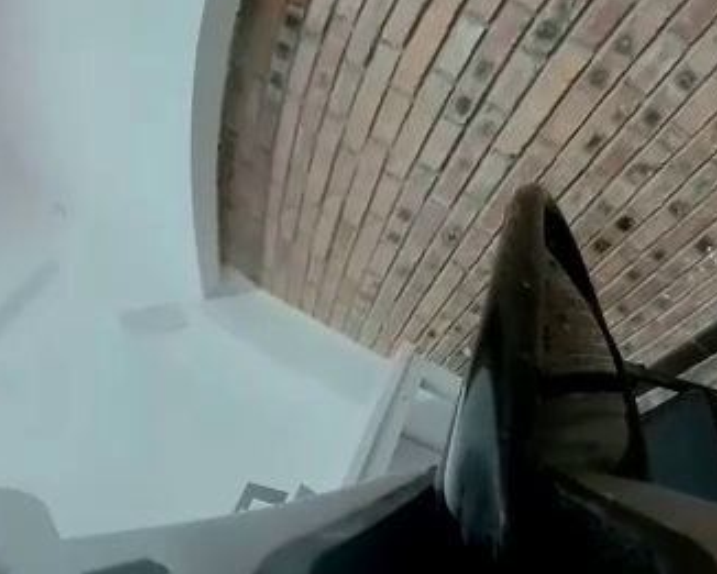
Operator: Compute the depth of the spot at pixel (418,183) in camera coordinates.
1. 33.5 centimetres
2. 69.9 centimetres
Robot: 2
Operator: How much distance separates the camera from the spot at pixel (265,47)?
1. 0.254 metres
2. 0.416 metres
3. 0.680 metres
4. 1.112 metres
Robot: 3
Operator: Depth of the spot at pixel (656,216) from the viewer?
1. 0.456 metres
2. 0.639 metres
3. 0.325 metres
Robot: 1
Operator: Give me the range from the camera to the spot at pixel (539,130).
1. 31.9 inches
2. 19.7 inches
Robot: 2
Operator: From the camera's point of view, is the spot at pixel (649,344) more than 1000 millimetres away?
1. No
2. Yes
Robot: 1
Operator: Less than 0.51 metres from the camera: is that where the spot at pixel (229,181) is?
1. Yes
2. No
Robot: 2
